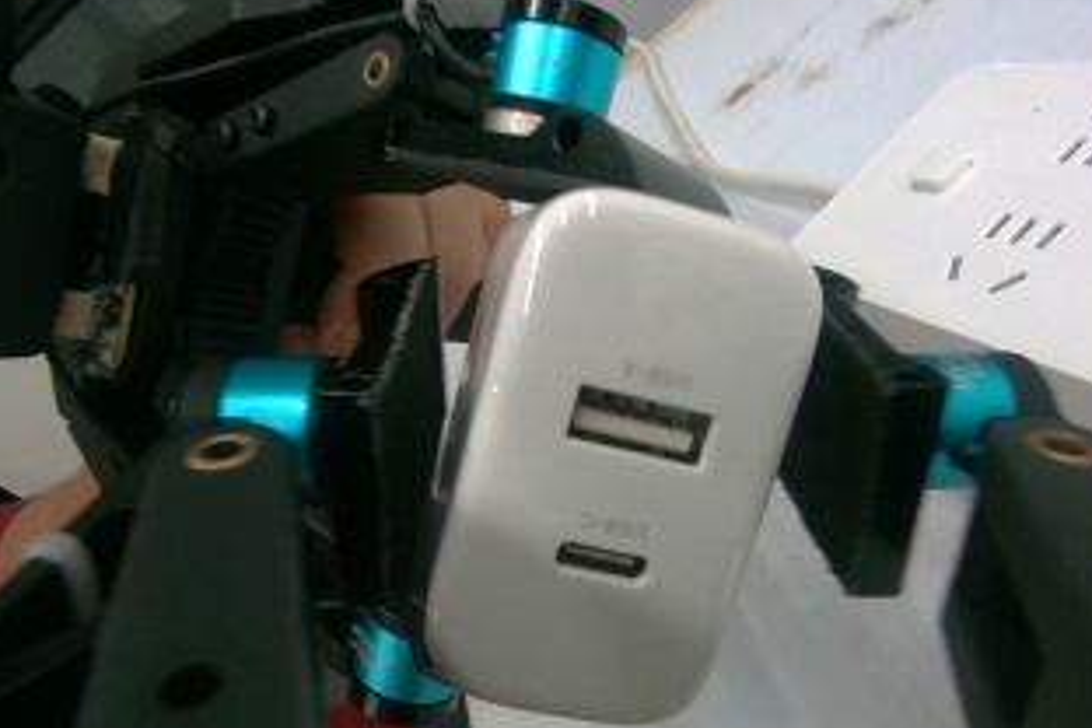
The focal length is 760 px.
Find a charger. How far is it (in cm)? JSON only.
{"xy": [621, 470], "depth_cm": 7.6}
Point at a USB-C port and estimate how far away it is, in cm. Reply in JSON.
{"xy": [617, 561], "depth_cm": 7.8}
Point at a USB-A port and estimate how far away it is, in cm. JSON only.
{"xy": [642, 425], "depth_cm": 7.6}
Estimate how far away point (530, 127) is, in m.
0.100
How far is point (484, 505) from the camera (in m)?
0.076
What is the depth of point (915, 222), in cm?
19.5
